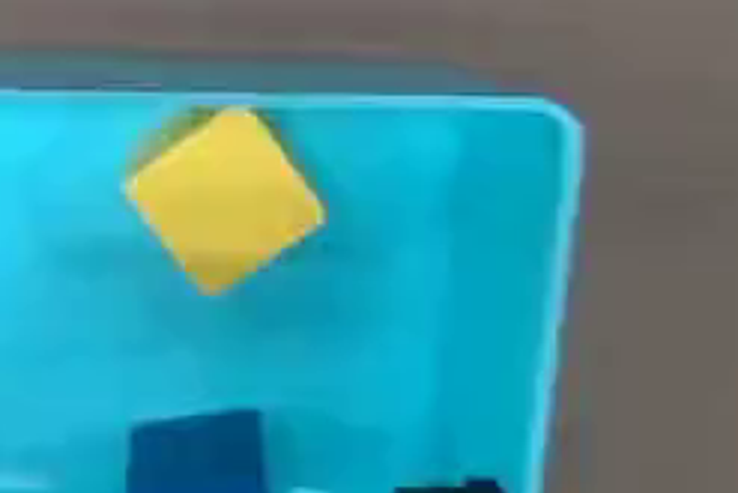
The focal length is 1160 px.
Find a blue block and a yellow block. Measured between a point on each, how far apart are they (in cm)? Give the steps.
Blue block: pixel (198, 479), depth ≈ 40.6 cm
Yellow block: pixel (219, 189), depth ≈ 37.3 cm
Offset across the image ≈ 10.4 cm
Depth offset = 40.6 − 37.3 = 3.3 cm
Total distance = √(offset across the image² + depth offset²) = √(10.4² + 3.3²) = 10.9 cm
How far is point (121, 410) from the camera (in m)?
0.45
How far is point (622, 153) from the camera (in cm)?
43.0
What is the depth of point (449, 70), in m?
0.42
